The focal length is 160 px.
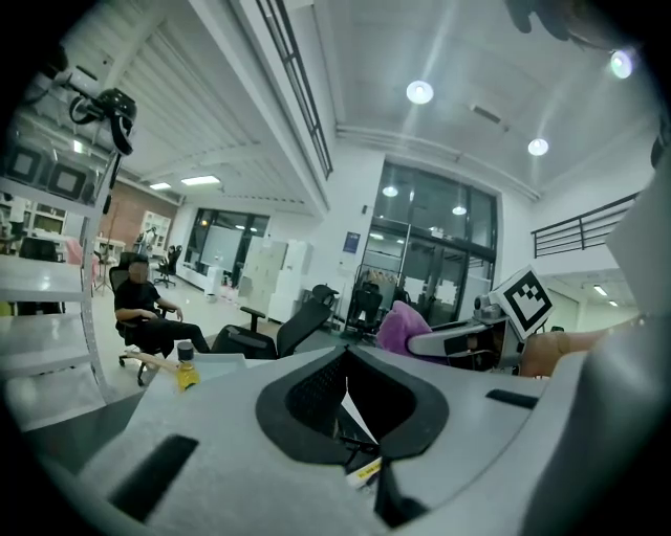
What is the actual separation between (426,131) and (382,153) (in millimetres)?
1237

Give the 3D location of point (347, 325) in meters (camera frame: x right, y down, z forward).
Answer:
(0.112, 1.172, 3.176)

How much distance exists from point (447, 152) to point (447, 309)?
3875mm

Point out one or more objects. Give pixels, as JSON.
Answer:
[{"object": "stove", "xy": [362, 424]}]

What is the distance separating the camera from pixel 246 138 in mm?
1583

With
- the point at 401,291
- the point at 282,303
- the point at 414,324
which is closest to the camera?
the point at 414,324

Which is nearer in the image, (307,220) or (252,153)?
(252,153)

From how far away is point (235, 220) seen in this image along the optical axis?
4072 mm

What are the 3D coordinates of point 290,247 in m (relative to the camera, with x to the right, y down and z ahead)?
(-1.057, -0.438, 3.169)

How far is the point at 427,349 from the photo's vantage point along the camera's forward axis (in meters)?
0.176

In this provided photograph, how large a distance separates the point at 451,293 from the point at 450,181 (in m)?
3.097

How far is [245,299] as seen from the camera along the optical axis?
3042 millimetres

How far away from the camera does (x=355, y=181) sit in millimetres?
3539

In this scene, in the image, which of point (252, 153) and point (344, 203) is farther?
point (344, 203)

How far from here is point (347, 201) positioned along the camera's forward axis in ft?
11.498

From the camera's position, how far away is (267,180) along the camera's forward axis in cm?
271.2

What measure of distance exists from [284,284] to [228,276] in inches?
89.02

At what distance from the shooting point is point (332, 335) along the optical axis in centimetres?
287.7
